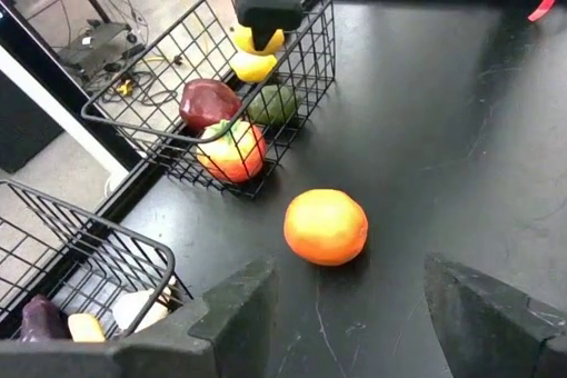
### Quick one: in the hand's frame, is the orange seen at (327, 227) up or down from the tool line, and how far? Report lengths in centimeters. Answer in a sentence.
For the arm to point straight at the orange seen at (327, 227), its up/down shift in gripper coordinates is 7 cm down.

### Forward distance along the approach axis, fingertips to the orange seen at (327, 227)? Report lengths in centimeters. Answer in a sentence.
The approach depth from the fingertips to the orange seen at (327, 227) is about 19 cm.

